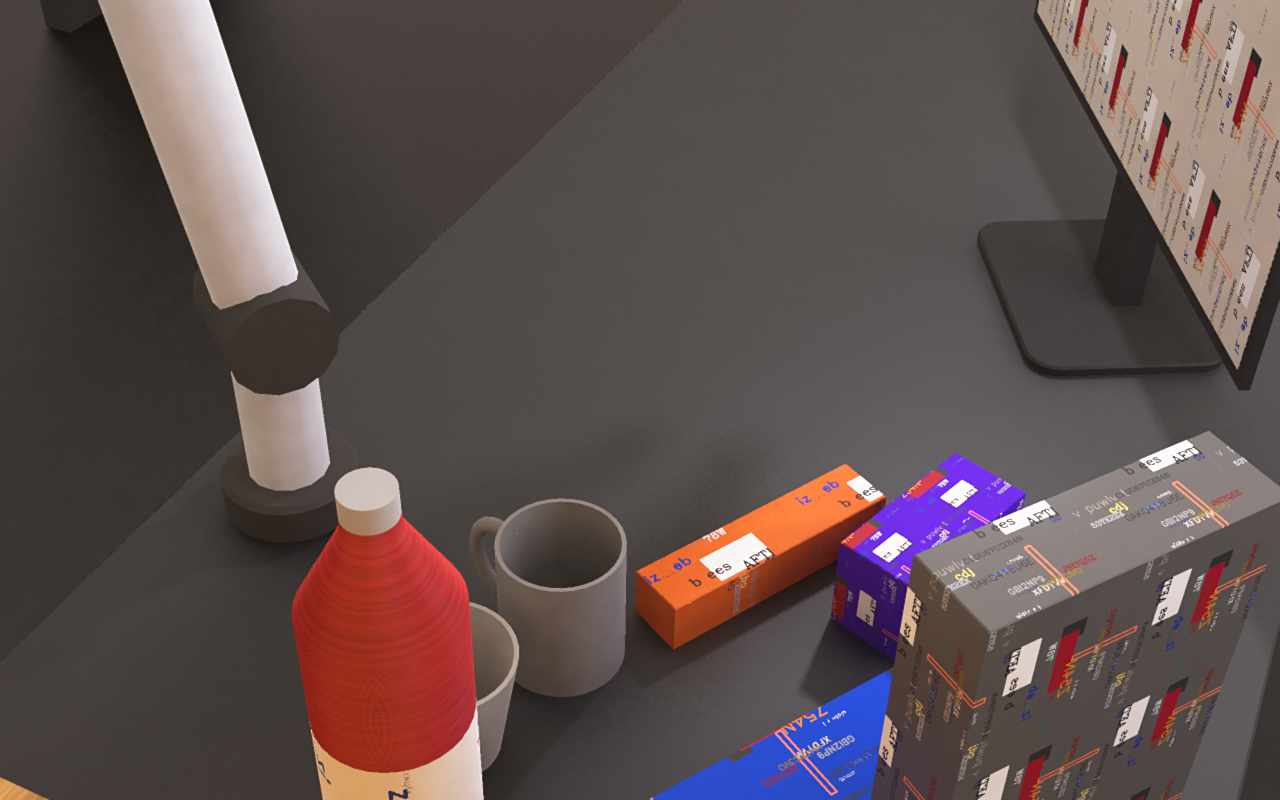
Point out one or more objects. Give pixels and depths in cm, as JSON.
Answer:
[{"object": "box", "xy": [753, 556], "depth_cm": 111.6}, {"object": "mug", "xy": [559, 620], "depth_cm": 102.3}]

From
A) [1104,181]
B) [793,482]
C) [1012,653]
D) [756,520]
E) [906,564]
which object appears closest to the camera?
[1012,653]

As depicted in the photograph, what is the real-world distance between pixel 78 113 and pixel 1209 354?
8.021 ft

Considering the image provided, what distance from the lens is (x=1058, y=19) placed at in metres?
1.490

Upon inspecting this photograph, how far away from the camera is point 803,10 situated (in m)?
1.850

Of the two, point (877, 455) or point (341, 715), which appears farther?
point (877, 455)

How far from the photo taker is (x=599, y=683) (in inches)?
42.27

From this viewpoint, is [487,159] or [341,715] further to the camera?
[487,159]

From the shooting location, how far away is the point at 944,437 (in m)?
1.278

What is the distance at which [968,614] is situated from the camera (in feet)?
2.430

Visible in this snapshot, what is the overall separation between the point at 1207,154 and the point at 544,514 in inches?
21.34

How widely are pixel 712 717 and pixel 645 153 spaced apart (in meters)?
0.707

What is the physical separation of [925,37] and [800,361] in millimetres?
614

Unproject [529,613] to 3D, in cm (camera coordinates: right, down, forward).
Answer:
(-7.0, 13.4, 102.5)

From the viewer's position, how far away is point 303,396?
3.691ft

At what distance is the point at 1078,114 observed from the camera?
167.7 cm

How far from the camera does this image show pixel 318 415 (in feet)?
3.775

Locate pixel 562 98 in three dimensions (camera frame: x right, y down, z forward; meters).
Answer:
(-0.154, -0.600, 3.236)
